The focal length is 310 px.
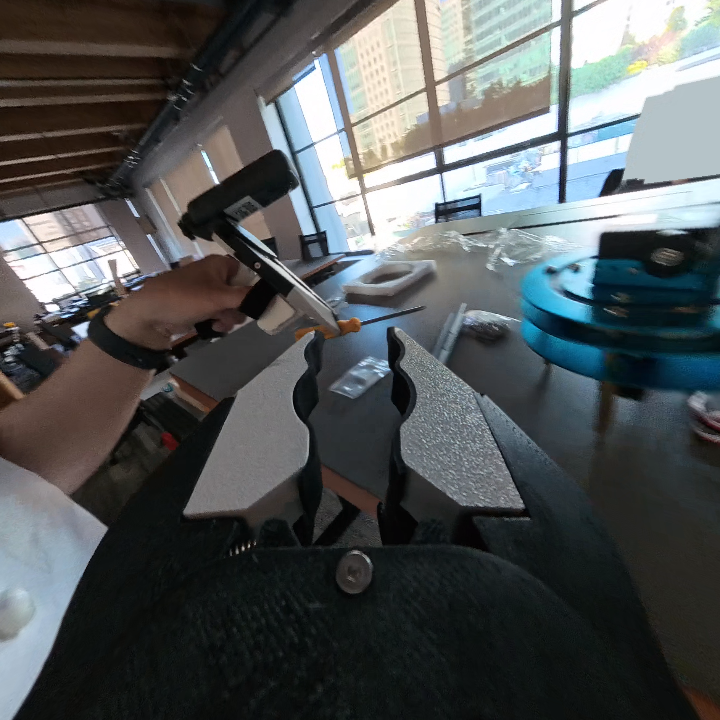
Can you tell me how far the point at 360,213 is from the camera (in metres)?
4.617

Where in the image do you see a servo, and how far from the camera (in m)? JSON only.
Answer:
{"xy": [627, 316], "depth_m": 0.130}

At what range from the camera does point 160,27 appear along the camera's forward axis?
10.904 ft

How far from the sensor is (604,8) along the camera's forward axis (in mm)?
2255

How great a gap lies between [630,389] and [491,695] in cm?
16.9

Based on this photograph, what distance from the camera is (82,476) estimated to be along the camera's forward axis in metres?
0.302

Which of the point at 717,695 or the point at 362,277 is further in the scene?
the point at 362,277

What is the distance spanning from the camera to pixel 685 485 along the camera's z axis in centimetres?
13.9

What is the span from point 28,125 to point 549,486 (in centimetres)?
691.3

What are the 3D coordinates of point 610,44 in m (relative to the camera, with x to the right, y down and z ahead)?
(1.919, -2.420, 2.330)

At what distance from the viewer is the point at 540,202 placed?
315.7 cm

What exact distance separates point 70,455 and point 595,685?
391 mm

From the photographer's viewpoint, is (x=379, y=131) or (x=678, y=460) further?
(x=379, y=131)

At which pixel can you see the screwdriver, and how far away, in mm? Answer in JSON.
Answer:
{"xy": [350, 324], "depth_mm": 320}

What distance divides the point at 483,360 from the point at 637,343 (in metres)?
0.135

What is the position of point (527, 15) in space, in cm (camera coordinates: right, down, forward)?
(137.7, -283.5, 249.9)

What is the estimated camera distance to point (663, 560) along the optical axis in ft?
0.392

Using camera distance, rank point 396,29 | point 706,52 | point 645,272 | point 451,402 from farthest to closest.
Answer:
point 396,29 > point 706,52 > point 645,272 > point 451,402

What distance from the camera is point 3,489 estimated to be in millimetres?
182

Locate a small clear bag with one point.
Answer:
(360, 378)

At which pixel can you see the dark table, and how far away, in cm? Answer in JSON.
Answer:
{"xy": [573, 442], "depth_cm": 17.2}
